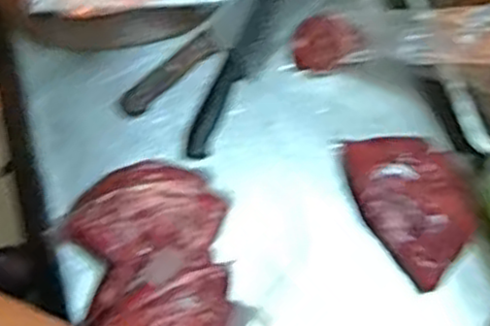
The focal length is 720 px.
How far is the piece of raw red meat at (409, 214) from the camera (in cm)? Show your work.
Edges: (346, 141), (448, 270)
Actual size: about 17.2 cm
Size in pixels = sqrt((448 - 346)^2 + (270 - 141)^2) = 164 px
Depth = focal length * actual size / size in pixels = 720 * 17.2 / 164 = 75.5 cm
